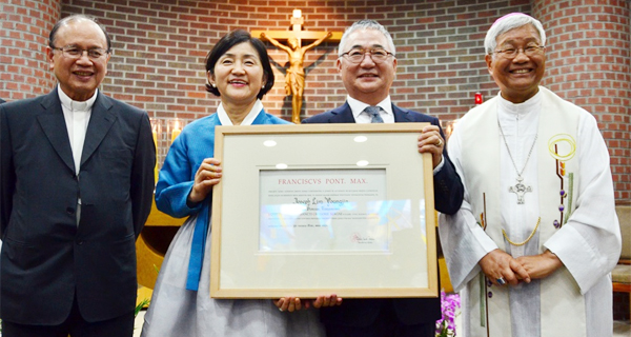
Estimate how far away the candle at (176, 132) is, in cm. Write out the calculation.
Edges: (177, 119), (171, 143)
Physical size: about 22.6 cm
Size in the image = sqrt((177 - 171)^2 + (143 - 119)^2) = 25 px
Focal length: about 550 px
Distance from the camera = focal length * physical size / size in the image = 550 * 22.6 / 25 = 497.2 cm
